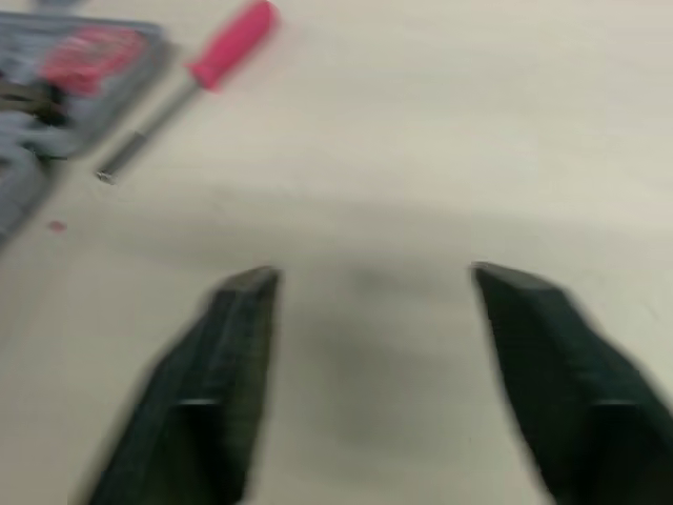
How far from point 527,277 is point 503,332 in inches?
0.49

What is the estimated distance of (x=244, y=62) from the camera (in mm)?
272

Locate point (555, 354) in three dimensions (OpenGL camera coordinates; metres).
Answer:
(0.035, -0.016, -0.064)

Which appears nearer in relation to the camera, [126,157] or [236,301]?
[236,301]

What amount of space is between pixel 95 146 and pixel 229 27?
0.112 metres

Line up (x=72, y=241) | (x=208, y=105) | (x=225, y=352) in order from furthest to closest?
(x=208, y=105)
(x=72, y=241)
(x=225, y=352)

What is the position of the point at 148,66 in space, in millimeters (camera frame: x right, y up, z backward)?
(-114, 113, -251)

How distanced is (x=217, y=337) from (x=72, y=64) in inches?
10.14

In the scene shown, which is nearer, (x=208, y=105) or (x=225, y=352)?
(x=225, y=352)

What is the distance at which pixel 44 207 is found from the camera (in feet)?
0.663

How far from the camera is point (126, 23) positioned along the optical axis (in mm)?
278

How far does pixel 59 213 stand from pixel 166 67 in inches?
5.00

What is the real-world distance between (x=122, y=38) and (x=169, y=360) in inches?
10.50

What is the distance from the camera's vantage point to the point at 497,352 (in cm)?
8.6

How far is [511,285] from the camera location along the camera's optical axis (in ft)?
0.262

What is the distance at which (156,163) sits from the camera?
217 mm

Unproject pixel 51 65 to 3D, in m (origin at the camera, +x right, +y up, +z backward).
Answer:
(-0.171, 0.112, -0.246)

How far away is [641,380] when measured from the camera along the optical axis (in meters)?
0.061

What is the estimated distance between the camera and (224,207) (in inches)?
7.56

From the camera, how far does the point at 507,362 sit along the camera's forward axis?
0.266ft

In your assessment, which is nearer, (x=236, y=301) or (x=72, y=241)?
(x=236, y=301)

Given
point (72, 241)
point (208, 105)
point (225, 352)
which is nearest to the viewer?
point (225, 352)
